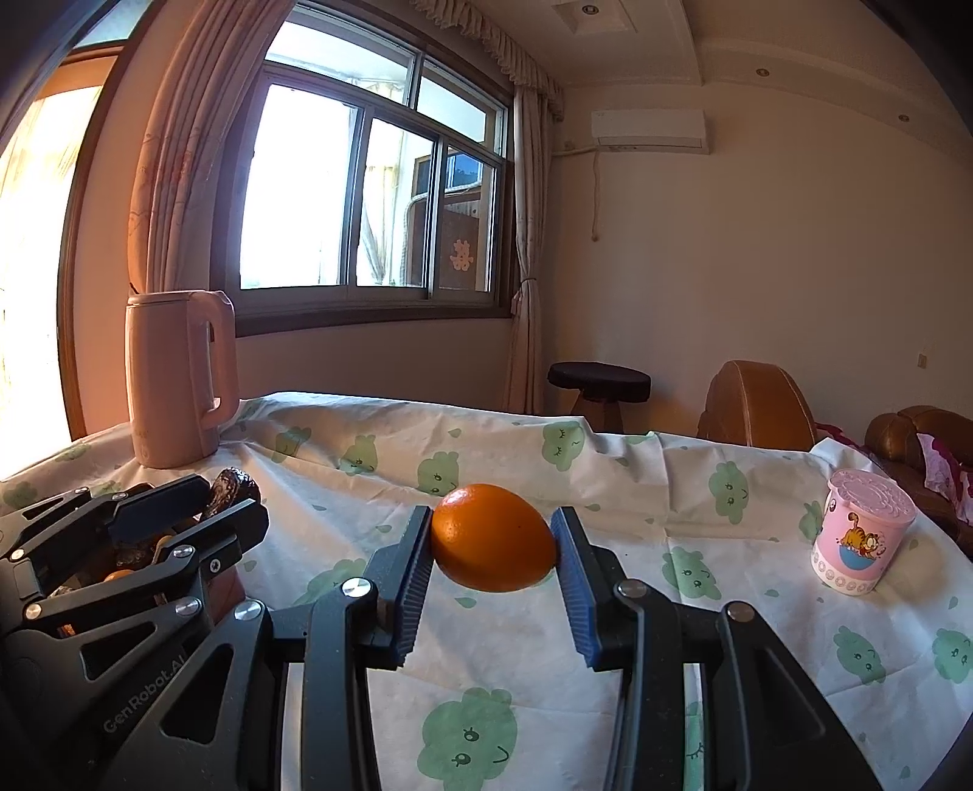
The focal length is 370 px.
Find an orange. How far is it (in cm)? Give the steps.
Location: (491, 539)
Edge pixels: (431, 538), (553, 538)
Apparent size = 553 - 431 = 122 px
Real size: about 3.6 cm
Distance from the camera = focal length * real size / apparent size = 370 * 3.6 / 122 = 10.9 cm
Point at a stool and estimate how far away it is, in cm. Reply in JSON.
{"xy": [602, 383], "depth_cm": 190.4}
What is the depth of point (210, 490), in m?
0.133
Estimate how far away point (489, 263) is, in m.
2.180
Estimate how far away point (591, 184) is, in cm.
213.1
